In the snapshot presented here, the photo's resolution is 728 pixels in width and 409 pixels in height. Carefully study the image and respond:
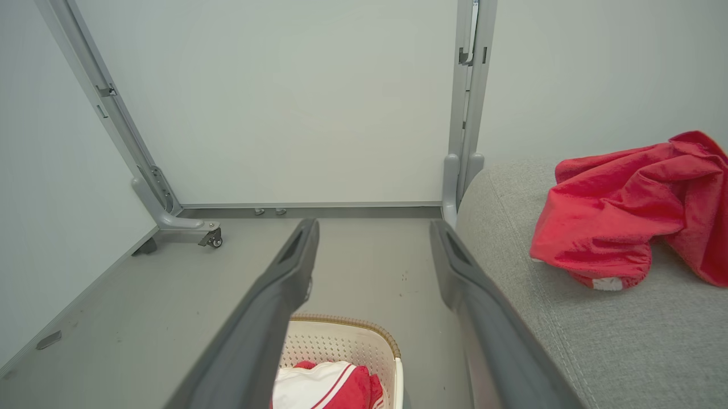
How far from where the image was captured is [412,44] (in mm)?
650

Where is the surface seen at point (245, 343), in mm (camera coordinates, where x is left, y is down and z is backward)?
(27, 32, -64)

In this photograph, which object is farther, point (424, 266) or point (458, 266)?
point (424, 266)

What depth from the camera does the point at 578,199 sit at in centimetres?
29.1

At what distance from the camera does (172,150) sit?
0.894m

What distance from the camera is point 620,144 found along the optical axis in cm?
70.5

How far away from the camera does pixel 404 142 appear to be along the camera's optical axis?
0.786 metres

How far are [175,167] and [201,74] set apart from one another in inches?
13.81

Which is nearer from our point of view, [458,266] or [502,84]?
[458,266]

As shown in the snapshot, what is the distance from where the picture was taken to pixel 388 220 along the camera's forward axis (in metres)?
0.944

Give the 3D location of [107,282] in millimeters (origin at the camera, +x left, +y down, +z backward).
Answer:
(791, 245, -840)

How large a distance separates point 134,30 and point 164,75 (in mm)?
121

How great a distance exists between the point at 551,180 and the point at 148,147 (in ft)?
3.635

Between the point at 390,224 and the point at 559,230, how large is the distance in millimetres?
667

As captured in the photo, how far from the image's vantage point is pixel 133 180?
819mm

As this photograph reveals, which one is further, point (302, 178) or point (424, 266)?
point (302, 178)

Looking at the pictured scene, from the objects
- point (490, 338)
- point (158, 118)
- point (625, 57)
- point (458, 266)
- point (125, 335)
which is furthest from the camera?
point (158, 118)

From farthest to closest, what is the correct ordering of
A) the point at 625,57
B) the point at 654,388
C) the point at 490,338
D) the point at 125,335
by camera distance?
the point at 125,335 → the point at 625,57 → the point at 654,388 → the point at 490,338

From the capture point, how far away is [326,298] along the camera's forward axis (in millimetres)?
705

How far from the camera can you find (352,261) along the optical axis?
80.5cm

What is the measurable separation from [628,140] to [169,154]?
133.6 cm

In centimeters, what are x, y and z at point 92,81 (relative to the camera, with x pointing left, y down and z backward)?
(74.0, -33.4, -73.1)

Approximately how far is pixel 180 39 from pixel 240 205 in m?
0.520
